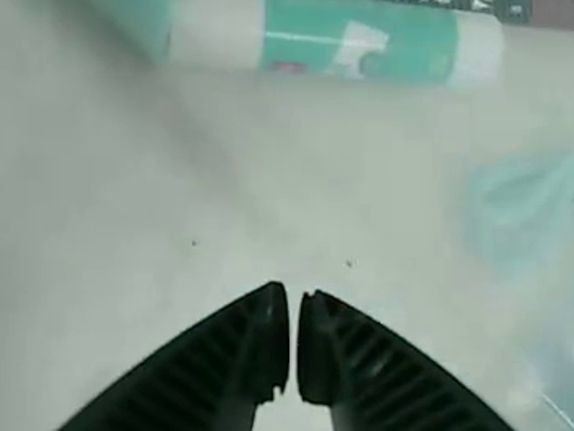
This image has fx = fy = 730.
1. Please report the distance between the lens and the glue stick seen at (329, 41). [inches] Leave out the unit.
7
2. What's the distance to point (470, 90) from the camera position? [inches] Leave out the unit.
8
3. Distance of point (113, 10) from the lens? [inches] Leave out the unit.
7
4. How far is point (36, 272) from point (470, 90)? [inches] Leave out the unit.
5
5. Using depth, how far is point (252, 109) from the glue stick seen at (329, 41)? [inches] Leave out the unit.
1
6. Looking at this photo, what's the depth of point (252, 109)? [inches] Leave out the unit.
8
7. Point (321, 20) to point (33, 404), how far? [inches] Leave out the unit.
4
